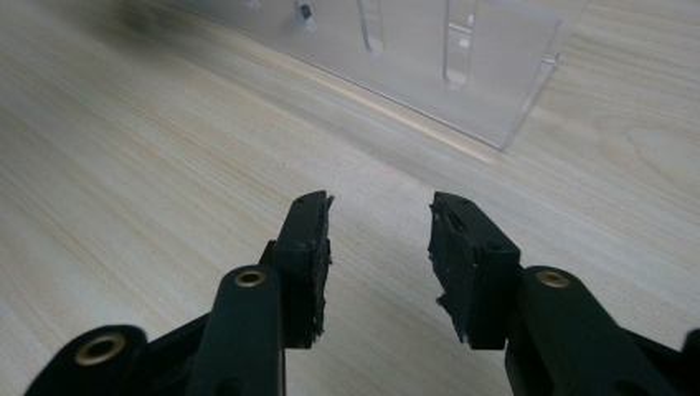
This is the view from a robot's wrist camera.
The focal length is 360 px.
From where the picture was taken, the point at (476, 332) is about 0.077 m away.
Comparing how far the point at (288, 60) and the point at (453, 159) are from the camera, the farther is the point at (288, 60).
Straight-line distance, the point at (453, 159) to the point at (288, 60): 0.112 m.
distance from the point at (570, 17) to the point at (364, 96) is roughly 0.098 m
